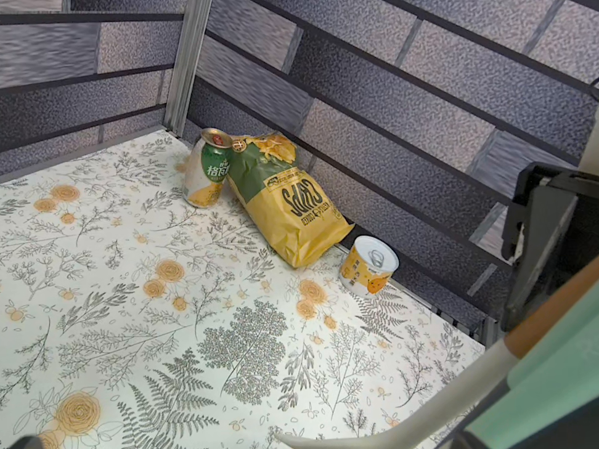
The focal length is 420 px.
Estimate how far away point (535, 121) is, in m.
0.607
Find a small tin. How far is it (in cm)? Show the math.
Location: (370, 265)
Edges: (351, 290), (383, 243)
Span in the image = sqrt((383 - 351)^2 + (290 - 243)^2) = 57 px
Actual span ≈ 8.9 cm
Distance from the camera = focal length * actual span / span in the image = 420 * 8.9 / 57 = 65.6 cm
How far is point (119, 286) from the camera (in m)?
0.531
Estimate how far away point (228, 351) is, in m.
0.511
